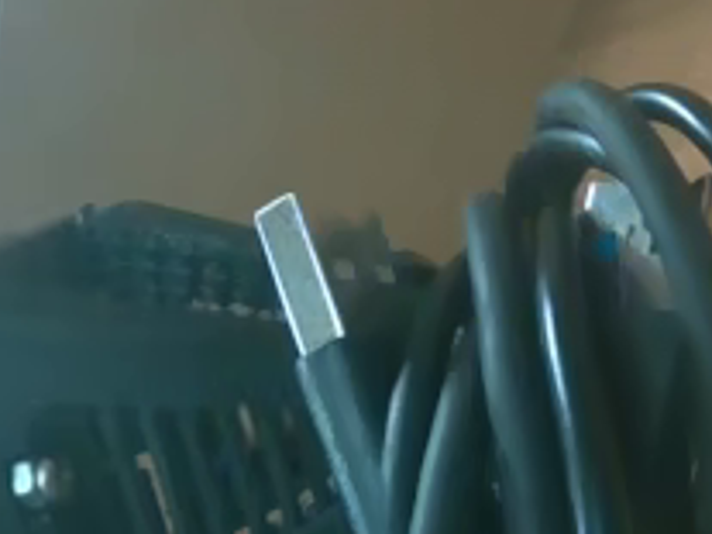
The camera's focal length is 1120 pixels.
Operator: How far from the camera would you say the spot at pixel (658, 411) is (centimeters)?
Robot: Somewhere near 8.6 cm.
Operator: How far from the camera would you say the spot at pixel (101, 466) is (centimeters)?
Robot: Somewhere near 14.8 cm.
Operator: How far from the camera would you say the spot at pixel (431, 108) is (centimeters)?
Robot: Somewhere near 87.9 cm.
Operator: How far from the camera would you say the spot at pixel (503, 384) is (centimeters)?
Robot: Somewhere near 8.2 cm.
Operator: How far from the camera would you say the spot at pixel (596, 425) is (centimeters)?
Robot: Somewhere near 7.9 cm.
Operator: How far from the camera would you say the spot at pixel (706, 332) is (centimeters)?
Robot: Somewhere near 8.5 cm.
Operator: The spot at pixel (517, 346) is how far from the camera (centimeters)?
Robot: It's about 8.3 cm away.
